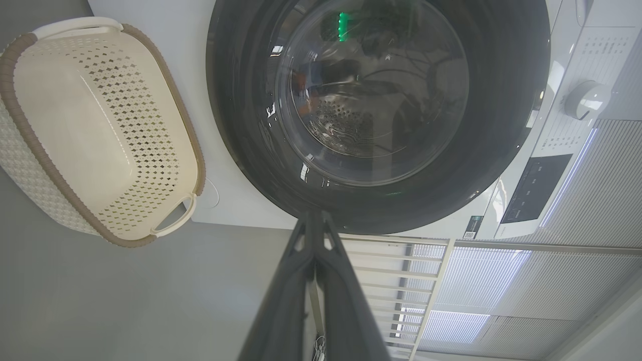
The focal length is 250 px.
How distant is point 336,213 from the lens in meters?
0.44
